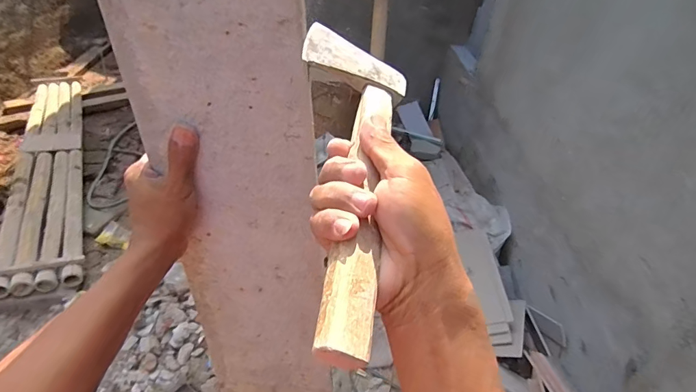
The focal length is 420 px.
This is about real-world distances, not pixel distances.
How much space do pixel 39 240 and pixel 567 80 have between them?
105.04 inches

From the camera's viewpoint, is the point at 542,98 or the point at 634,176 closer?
the point at 634,176

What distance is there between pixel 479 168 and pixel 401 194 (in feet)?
8.319

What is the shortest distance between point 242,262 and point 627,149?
4.539ft

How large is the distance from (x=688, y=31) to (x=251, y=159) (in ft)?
4.342

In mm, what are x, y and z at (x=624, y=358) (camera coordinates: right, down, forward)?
(877, 516, 1329)

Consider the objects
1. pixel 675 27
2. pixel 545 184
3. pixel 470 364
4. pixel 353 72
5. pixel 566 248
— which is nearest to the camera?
pixel 470 364

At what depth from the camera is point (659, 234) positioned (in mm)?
1208

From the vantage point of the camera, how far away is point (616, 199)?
1.409 m

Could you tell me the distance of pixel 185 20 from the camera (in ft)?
1.158

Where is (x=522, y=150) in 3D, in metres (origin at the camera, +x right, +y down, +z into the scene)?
(0.877, -0.229, 2.109)

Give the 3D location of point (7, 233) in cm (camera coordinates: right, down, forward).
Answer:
(-184.2, 20.2, 226.9)

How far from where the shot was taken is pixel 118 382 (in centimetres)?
169.2

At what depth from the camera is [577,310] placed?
1574 mm

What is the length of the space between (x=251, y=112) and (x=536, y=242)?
1.793 meters

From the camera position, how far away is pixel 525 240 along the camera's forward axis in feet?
6.543

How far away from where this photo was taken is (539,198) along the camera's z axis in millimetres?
1902

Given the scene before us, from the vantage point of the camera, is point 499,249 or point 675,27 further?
point 499,249

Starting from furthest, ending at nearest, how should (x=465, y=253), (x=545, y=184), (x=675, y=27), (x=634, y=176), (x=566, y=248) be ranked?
(x=465, y=253) > (x=545, y=184) > (x=566, y=248) > (x=634, y=176) > (x=675, y=27)

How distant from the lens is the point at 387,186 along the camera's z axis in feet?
0.858

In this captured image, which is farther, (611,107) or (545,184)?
(545,184)

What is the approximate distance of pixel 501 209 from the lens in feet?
7.217

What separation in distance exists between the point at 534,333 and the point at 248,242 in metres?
1.655
